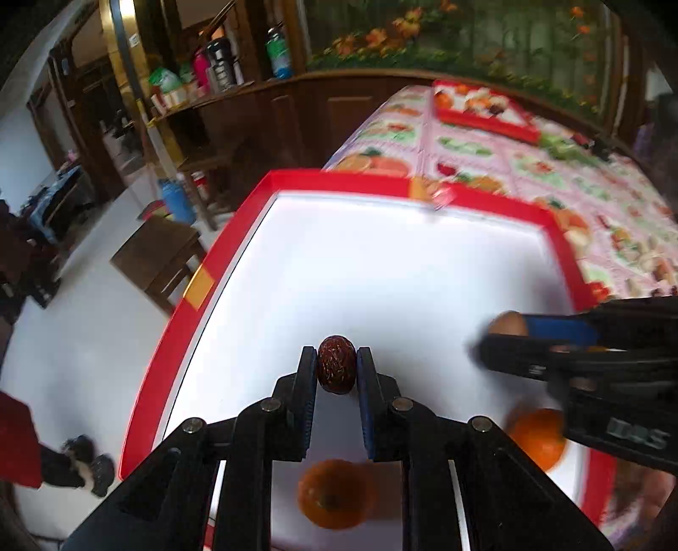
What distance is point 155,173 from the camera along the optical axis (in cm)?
152.6

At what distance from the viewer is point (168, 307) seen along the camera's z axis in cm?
68.1

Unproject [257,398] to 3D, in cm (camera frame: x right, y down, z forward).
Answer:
(-4.2, 5.9, 12.6)

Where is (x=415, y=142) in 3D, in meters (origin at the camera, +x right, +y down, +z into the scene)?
(0.107, -0.194, 0.302)

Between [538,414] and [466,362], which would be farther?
[466,362]

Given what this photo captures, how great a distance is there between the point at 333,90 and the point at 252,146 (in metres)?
0.513

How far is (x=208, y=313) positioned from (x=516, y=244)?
0.770ft

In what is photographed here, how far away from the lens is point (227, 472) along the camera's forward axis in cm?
4.7

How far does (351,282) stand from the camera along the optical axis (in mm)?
164

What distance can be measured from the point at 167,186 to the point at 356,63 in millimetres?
1292

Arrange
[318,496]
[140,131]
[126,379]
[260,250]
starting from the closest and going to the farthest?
[318,496], [260,250], [126,379], [140,131]

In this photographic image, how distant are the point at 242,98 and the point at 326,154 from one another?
0.583m

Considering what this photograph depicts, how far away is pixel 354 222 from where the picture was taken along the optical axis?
0.197m

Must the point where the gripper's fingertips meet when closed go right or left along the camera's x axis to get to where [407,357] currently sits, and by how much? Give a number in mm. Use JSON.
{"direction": "right", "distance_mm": 38}

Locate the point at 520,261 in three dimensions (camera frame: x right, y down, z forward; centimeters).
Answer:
(14.0, -2.0, 16.2)

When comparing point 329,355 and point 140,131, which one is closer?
point 329,355

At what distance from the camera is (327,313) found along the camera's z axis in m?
0.153

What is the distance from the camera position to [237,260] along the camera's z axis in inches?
7.23

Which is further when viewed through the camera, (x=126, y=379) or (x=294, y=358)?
(x=126, y=379)

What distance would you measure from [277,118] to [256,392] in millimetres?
1407

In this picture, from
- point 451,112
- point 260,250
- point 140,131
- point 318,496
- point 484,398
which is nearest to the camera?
point 318,496

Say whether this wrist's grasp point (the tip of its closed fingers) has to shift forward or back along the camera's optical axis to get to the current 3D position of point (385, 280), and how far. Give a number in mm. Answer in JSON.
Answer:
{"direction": "forward", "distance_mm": 32}

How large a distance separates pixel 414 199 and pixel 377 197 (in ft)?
0.102

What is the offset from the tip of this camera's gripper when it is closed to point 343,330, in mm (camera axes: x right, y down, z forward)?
(5, -11, 15)

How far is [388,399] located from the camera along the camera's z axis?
80 millimetres

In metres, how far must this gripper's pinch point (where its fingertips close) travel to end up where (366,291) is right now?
0.047

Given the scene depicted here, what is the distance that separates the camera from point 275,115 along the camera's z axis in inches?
44.24
